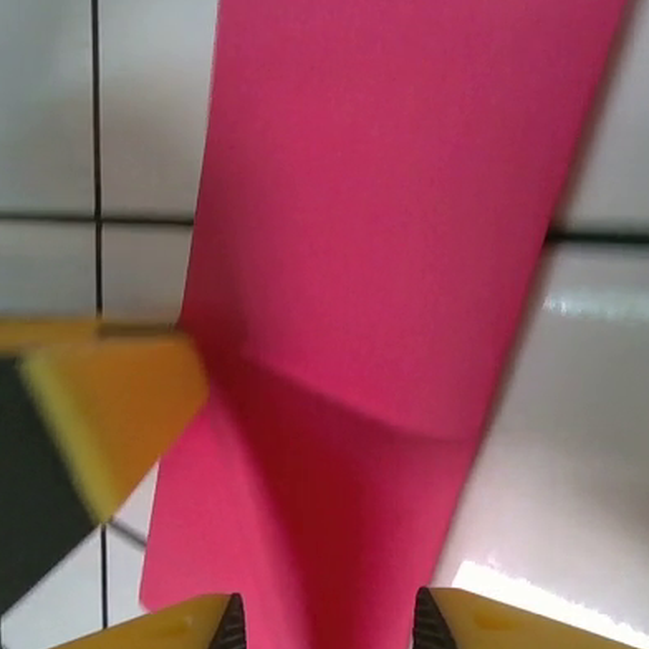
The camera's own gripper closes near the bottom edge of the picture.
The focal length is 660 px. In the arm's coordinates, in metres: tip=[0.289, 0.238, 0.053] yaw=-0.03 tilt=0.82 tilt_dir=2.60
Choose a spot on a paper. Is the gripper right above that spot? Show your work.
Paper: at (394, 120)
Where the gripper would land: (483, 545)
Error right in the picture ≈ -0.017 m
Error up in the picture ≈ 0.082 m
Picture right, in the arm's axes = (cos(yaw), sin(yaw)) = (cos(-0.03), sin(-0.03)) = (1.000, -0.030)
Picture up, in the arm's axes = (-sin(yaw), cos(yaw)) = (0.030, 1.000)
Move = error right × picture right + error up × picture up = -0.017 × (1.000, -0.030) + 0.082 × (0.030, 1.000) = (-0.015, 0.083) m
Goal = tip + move = (0.289, 0.238) + (-0.015, 0.083) = (0.274, 0.321) m
Distance to move = √((-0.015)² + 0.083²) = 0.084 m
Lined up (within 0.02 m)? 0.084 ≥ 0.02, so no
